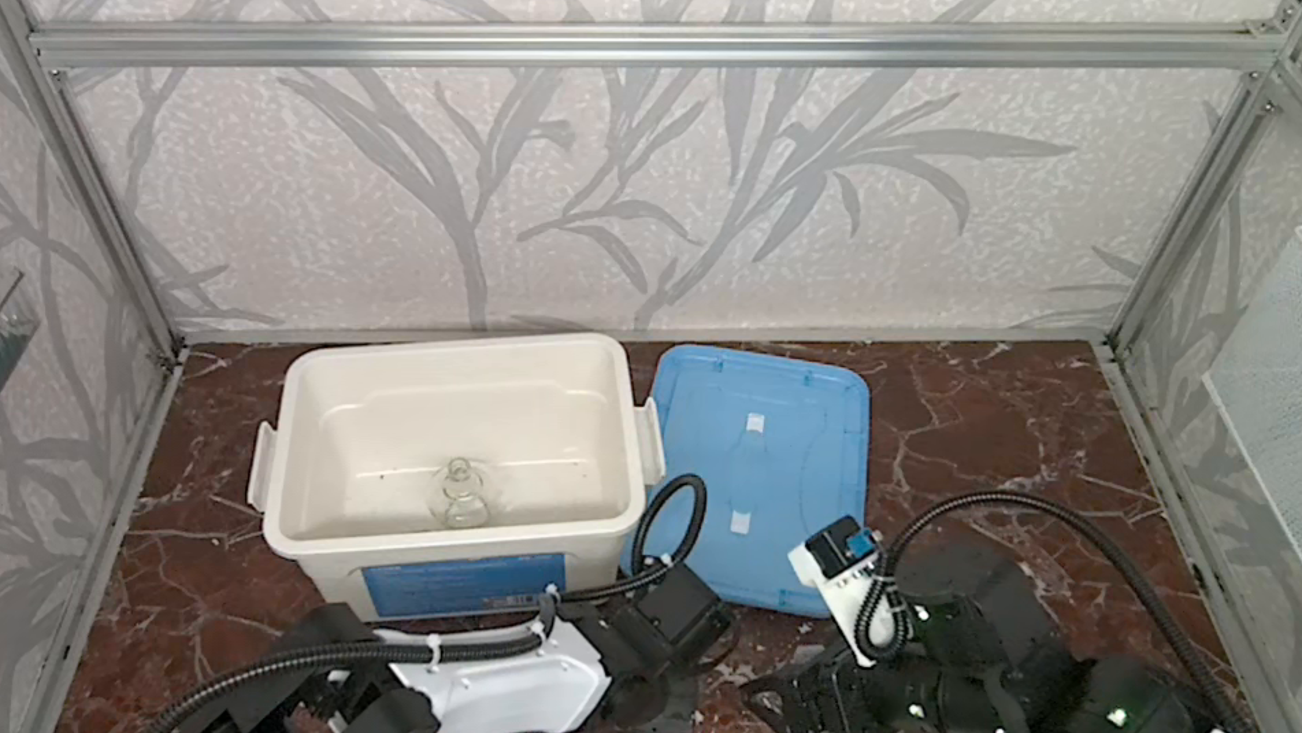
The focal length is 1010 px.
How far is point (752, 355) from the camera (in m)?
1.225
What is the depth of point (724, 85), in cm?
103.0
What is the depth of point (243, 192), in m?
1.119
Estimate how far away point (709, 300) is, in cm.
124.0
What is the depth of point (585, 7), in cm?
96.0
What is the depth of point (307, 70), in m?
1.008
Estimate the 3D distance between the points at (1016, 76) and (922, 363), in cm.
34.1
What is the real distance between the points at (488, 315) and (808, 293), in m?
0.399
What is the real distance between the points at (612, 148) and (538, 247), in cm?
15.8
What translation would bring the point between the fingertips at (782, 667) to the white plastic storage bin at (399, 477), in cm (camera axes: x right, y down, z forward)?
-35.6, -12.5, 34.2
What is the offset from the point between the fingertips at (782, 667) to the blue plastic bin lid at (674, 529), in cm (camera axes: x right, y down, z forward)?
-6.0, -7.3, 29.5
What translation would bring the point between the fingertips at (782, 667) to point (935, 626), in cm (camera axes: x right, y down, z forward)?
5.6, -6.6, -17.9
